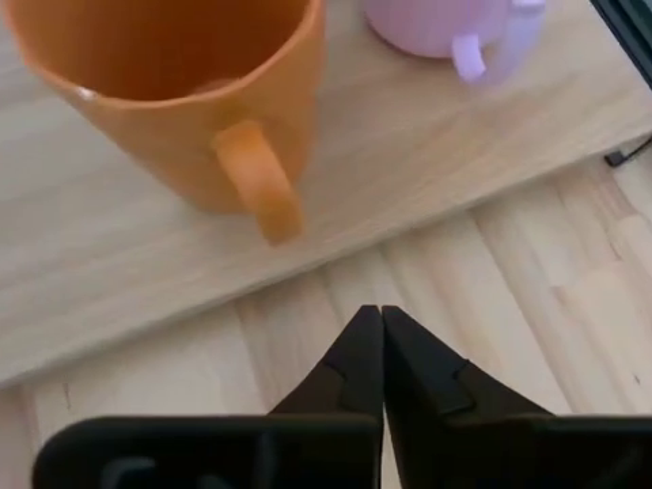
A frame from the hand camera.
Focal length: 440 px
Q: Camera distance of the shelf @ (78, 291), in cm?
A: It's about 20 centimeters away.
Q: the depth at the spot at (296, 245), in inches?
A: 8 inches or so.
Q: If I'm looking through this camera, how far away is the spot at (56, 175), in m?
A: Roughly 0.22 meters from the viewpoint.
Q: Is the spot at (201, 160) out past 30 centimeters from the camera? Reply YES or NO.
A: NO
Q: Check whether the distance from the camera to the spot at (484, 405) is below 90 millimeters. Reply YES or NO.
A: YES
